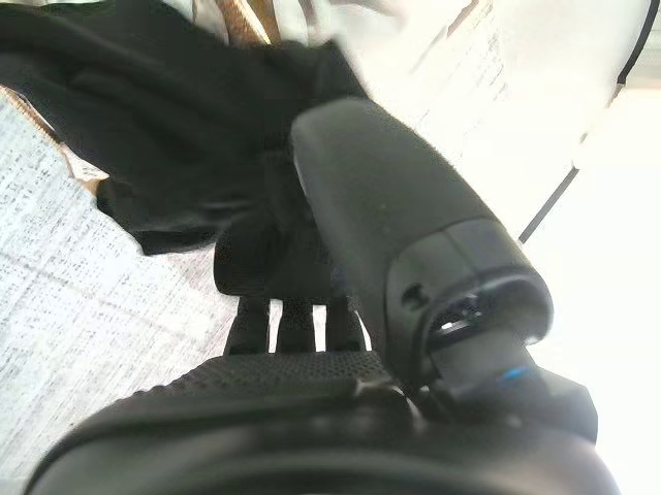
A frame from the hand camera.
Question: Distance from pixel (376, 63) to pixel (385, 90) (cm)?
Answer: approx 6.3 cm

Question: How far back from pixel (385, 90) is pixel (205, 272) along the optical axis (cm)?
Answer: Around 36.3 cm, I think.

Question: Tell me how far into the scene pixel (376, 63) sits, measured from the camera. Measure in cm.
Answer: Pixel (376, 63) sits about 55.9 cm away.

